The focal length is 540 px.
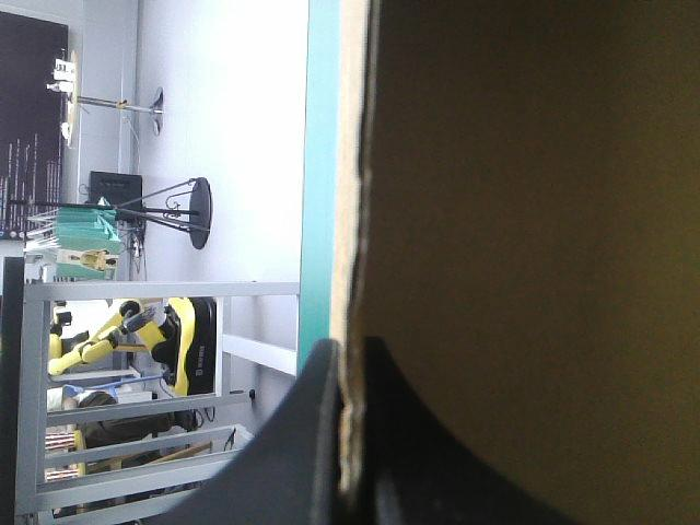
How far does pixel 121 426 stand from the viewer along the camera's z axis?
2.753m

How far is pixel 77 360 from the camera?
268.2 centimetres

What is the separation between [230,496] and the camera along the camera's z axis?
6.4 centimetres

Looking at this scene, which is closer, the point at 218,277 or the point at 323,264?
the point at 323,264

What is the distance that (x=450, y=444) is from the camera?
76 mm

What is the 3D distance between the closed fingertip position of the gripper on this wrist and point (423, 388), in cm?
3.5

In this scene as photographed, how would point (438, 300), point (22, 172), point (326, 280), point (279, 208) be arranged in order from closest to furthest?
point (438, 300)
point (326, 280)
point (279, 208)
point (22, 172)

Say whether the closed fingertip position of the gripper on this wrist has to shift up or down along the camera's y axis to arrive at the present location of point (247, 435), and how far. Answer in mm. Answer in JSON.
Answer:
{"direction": "down", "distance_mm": 814}

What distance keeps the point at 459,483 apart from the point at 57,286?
1.535 meters

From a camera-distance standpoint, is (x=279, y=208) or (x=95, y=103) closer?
(x=279, y=208)

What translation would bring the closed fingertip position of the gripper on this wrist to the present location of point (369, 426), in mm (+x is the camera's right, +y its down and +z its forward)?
(2, -2, -38)

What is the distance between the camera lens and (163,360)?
2.963 metres

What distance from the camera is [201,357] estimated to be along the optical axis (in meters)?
2.821

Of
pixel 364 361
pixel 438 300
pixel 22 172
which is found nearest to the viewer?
pixel 364 361

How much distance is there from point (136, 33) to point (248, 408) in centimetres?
332.8

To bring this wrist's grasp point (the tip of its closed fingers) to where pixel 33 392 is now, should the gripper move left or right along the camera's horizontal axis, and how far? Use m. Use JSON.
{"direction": "left", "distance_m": 0.774}

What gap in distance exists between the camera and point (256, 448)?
76mm

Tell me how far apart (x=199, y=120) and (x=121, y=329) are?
49.85 inches

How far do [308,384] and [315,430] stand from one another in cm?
1.4

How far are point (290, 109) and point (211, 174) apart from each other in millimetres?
960

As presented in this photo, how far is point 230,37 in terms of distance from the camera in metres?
2.845

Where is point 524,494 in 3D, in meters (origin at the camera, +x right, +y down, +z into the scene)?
(0.021, 0.030, 0.063)

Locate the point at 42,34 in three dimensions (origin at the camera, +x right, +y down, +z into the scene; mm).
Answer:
(-2218, -1469, 3992)

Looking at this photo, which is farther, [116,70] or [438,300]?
[116,70]

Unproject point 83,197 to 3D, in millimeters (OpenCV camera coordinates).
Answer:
(-1958, -283, 4070)

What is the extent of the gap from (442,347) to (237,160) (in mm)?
2638

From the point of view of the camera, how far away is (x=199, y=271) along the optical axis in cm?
313.7
